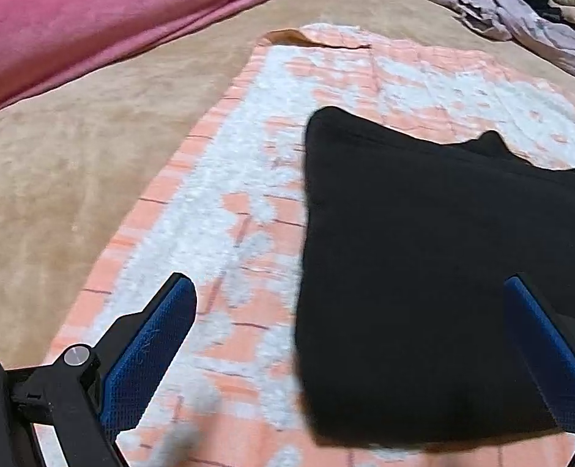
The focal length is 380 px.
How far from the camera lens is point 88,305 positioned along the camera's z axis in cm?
18.2

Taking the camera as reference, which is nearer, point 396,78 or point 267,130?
point 267,130

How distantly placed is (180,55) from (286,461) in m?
0.44

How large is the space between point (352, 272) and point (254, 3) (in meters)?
0.61

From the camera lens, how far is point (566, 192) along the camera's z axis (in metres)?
0.26

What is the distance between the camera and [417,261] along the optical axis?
19.6 cm

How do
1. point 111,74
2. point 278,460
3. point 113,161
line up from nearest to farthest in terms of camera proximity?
1. point 278,460
2. point 113,161
3. point 111,74

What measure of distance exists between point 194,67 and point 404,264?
13.18 inches

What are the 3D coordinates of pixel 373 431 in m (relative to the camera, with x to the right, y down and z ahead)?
(0.033, 0.087, 0.145)

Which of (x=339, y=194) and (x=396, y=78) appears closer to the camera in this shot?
(x=339, y=194)

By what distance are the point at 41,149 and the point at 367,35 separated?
0.50 metres

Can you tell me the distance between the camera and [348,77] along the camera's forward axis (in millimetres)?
397

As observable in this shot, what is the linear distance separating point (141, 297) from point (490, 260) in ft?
0.64

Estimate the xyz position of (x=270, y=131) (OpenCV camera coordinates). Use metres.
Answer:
(-0.015, -0.084, 0.303)

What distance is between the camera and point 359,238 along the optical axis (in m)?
0.21

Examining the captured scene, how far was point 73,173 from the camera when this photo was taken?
251 mm

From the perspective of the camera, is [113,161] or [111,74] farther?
[111,74]

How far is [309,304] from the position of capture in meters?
0.18

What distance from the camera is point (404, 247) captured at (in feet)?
0.67

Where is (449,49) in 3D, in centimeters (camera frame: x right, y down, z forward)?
(27.1, -31.0, 54.1)

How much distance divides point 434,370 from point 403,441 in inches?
1.43

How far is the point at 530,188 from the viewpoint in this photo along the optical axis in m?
0.25

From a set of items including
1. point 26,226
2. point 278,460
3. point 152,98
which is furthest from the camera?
point 152,98
